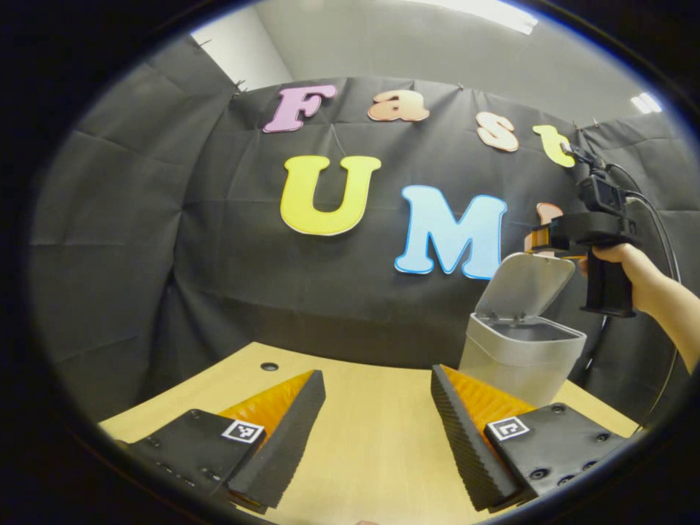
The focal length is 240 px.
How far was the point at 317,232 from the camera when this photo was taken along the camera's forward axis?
0.760 metres

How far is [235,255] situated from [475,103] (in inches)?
49.06

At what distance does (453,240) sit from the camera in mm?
726

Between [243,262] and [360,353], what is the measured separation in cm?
55.6

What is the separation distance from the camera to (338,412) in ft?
1.517

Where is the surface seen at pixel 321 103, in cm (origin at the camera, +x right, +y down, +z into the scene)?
(-14.3, -76.8, 77.5)

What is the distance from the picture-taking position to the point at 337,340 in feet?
2.528

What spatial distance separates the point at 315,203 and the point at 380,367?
69.2cm

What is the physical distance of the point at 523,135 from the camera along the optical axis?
26.99 inches

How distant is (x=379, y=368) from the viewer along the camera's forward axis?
738 mm

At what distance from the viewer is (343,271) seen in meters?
0.760

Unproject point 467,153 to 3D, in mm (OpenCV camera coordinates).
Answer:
(434, -482, 719)

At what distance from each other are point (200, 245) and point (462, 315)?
1.040 m

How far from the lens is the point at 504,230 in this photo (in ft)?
2.334

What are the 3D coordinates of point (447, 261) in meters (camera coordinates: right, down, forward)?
(0.324, -0.005, 0.729)

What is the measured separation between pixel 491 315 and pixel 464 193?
1.643ft

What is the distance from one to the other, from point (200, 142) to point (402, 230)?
38.77 inches

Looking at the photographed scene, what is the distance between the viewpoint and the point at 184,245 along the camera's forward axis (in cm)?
80.0
